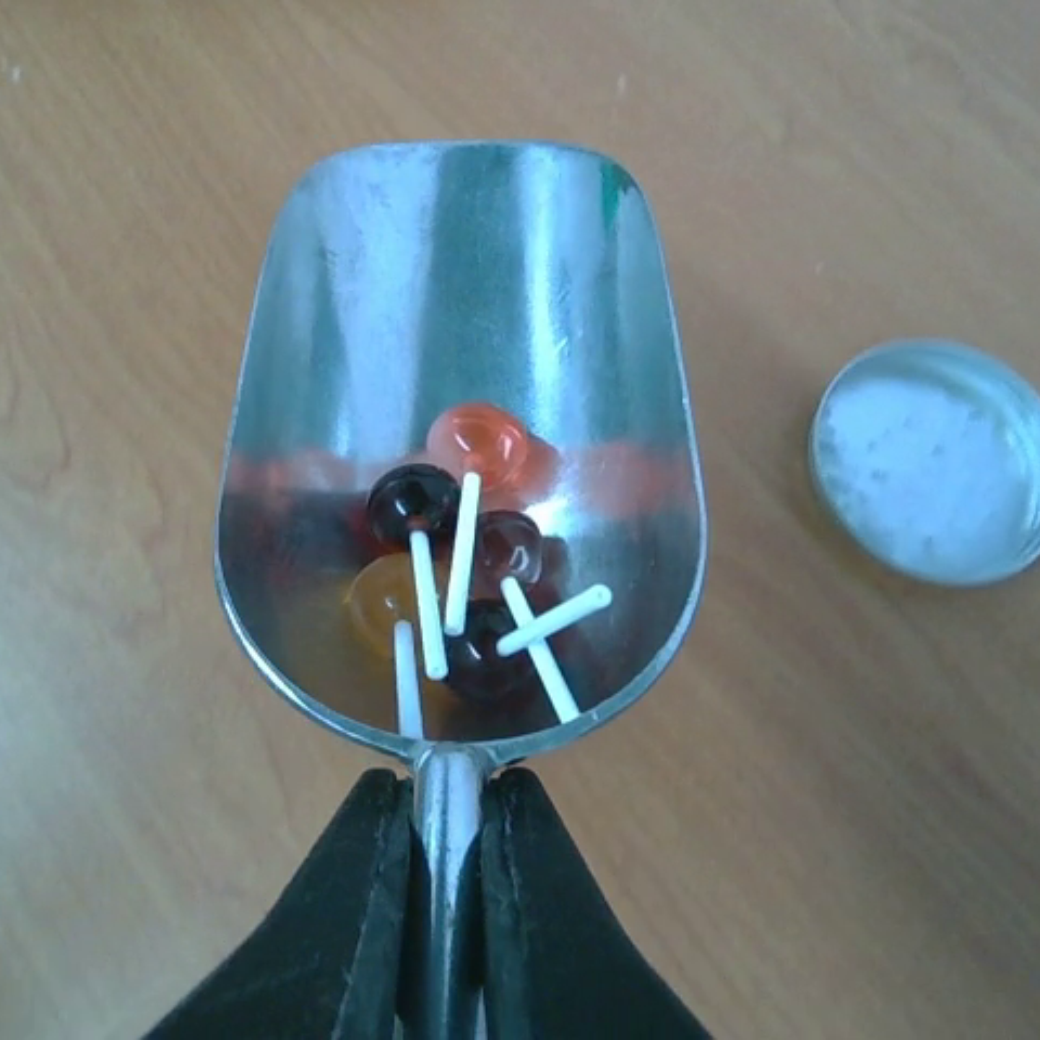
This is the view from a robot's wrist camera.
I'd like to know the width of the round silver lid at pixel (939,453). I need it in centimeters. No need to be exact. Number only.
9
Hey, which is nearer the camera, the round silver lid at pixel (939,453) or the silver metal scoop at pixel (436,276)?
silver metal scoop
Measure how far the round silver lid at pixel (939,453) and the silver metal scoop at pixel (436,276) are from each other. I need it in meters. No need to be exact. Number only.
0.24
